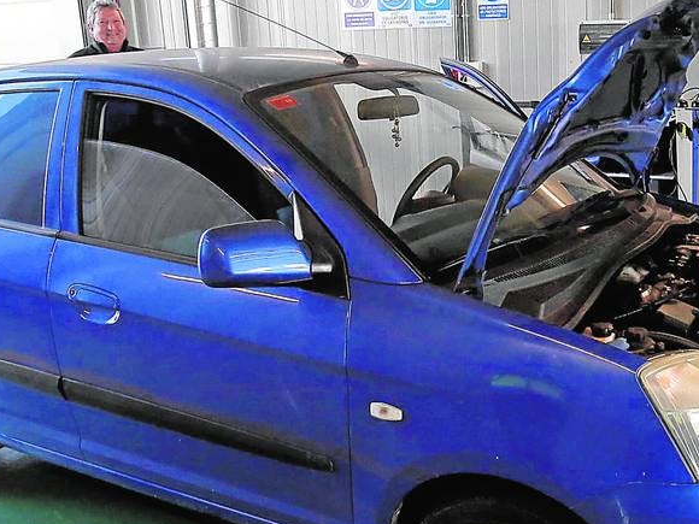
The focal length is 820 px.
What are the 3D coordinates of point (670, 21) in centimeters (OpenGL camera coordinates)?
(84, 64, -202)

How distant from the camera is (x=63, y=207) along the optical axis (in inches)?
102

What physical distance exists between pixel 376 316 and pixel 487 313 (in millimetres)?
272

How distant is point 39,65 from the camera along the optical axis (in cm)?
283

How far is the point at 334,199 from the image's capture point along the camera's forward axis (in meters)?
2.06

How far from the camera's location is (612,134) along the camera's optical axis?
2.26 m

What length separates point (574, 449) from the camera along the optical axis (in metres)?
1.67

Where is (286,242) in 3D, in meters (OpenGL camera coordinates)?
(-0.13, 0.05, -1.97)

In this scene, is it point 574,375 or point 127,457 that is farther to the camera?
point 127,457

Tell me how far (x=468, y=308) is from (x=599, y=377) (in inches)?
13.3

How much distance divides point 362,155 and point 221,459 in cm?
89

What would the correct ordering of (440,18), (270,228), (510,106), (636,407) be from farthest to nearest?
(440,18)
(510,106)
(270,228)
(636,407)

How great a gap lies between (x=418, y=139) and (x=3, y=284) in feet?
4.28

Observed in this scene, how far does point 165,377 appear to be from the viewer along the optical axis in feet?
7.74

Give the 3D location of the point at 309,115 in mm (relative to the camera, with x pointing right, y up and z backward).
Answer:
(-96, 399, -2284)

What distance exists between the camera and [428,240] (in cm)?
208

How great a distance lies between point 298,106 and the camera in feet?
7.52

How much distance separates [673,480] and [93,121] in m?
1.88

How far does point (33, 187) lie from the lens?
8.82 feet

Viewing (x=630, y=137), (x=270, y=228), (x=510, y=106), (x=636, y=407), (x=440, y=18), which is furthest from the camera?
(x=440, y=18)

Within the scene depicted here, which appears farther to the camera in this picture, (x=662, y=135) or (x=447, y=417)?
(x=662, y=135)

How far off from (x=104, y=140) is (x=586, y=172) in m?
1.46

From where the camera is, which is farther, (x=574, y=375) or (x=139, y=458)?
(x=139, y=458)
